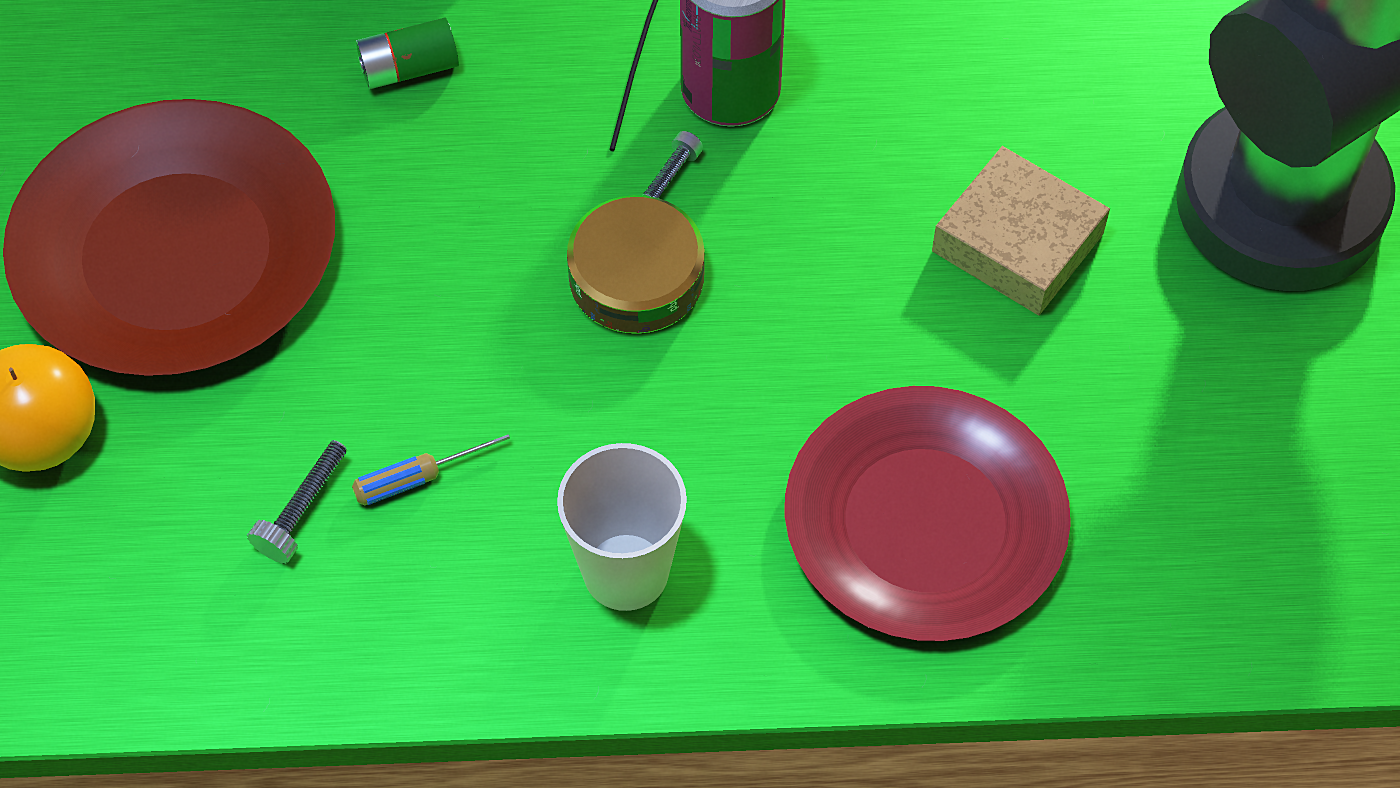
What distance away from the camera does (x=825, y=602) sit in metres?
1.420

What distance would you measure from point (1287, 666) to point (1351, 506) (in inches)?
4.53

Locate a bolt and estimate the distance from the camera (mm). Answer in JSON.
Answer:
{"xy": [279, 532], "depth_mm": 1412}

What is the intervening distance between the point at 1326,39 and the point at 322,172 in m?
0.619

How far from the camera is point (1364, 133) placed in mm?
1409

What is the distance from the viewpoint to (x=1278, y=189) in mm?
1483

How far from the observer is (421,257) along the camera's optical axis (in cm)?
153.8

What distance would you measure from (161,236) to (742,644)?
1.509 feet

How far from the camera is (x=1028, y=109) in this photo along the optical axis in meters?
1.596

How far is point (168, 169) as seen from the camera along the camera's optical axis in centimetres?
156.5

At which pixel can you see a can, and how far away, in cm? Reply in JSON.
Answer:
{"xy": [636, 264], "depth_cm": 149.4}

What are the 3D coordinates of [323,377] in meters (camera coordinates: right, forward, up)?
(-0.231, 1.495, 0.010)

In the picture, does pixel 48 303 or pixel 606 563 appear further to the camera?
pixel 48 303

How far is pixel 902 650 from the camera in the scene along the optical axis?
55.33 inches

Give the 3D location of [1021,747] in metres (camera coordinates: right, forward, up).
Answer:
(0.282, 2.134, -0.310)

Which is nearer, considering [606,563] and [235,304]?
[606,563]

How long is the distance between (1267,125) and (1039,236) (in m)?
0.162

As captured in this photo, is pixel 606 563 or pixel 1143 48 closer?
pixel 606 563

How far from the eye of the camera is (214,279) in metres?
1.525
